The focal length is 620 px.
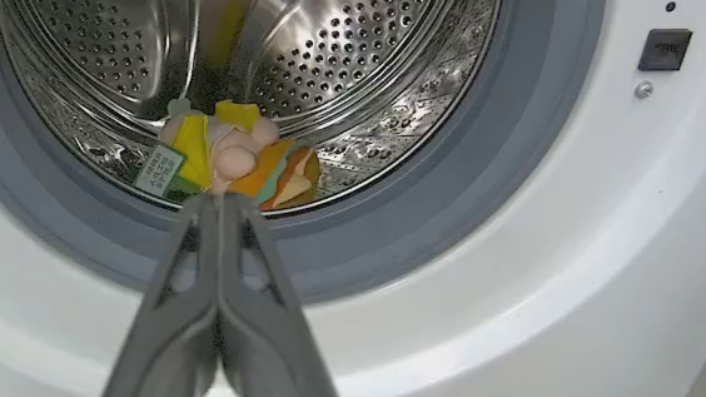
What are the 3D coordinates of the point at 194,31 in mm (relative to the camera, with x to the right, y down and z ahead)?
(-173, -180, 637)

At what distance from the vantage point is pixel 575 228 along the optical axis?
0.399 m

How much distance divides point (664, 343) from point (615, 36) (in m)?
0.217

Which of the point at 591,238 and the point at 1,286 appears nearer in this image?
the point at 1,286

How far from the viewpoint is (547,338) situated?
0.419 m

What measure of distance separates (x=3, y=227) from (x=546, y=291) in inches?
13.15

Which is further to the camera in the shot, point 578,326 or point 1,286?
point 578,326

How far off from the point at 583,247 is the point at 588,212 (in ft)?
0.076

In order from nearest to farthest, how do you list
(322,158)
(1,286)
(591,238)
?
(1,286) → (591,238) → (322,158)

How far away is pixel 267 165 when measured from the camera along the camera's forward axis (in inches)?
22.21

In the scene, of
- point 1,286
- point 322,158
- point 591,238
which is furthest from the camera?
point 322,158

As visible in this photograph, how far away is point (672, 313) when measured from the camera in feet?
1.401

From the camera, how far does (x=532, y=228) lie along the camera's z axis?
1.294 feet

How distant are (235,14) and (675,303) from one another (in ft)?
1.542

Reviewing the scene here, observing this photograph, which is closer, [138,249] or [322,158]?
[138,249]

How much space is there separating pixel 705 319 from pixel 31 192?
0.424 meters

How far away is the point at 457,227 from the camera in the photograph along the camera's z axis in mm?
379

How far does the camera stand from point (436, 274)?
1.316 feet

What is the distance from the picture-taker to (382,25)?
2.202ft

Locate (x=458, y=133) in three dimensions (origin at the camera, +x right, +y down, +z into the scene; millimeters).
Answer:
(63, -41, 404)

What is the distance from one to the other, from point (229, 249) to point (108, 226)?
30.1 centimetres

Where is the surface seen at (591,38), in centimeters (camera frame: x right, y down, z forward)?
(11.7, -8.1, 33.2)

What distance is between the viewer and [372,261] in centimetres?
38.3
